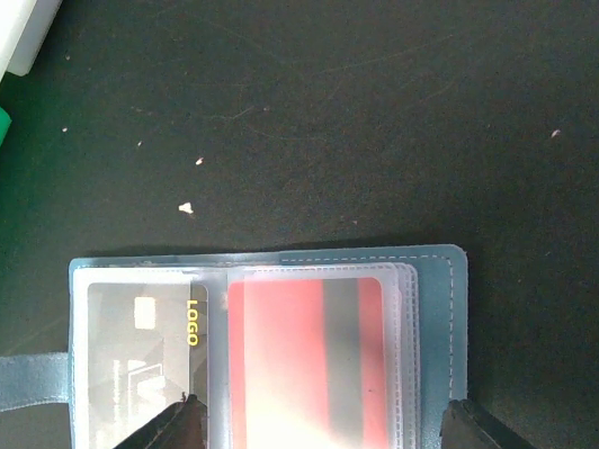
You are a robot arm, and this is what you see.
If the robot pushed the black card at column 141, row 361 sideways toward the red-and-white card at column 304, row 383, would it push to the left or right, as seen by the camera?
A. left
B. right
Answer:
B.
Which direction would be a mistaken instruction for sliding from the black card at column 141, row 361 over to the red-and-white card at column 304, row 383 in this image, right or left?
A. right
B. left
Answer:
B.
